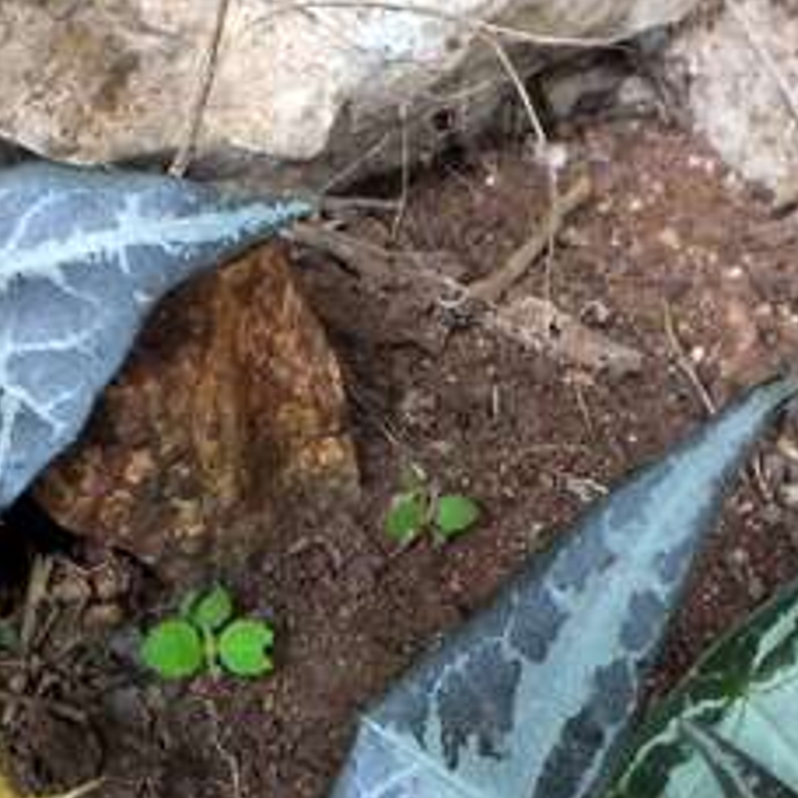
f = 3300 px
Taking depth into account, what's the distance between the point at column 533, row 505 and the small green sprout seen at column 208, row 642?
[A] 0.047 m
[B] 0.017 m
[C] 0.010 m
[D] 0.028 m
[A]
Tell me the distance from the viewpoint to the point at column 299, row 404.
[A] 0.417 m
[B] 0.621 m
[A]
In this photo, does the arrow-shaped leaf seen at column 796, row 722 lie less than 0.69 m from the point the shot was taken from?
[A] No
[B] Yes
[B]
